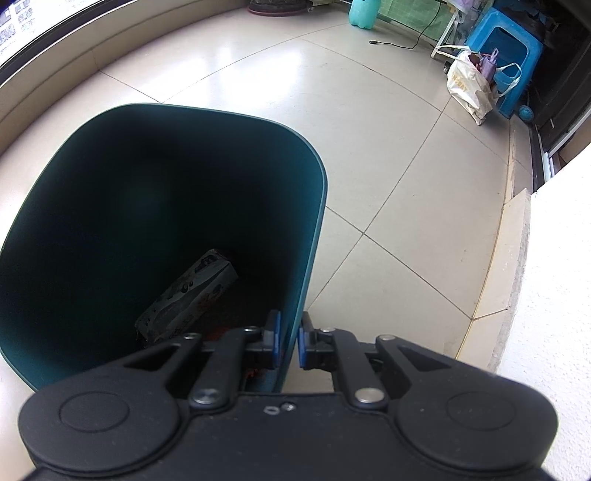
As for the point at (148, 61) and the point at (399, 249), the farther away is the point at (148, 61).
The camera depth at the point at (295, 108) is 563 mm.
From the look of it, the point at (337, 244) is 440 mm from the camera.
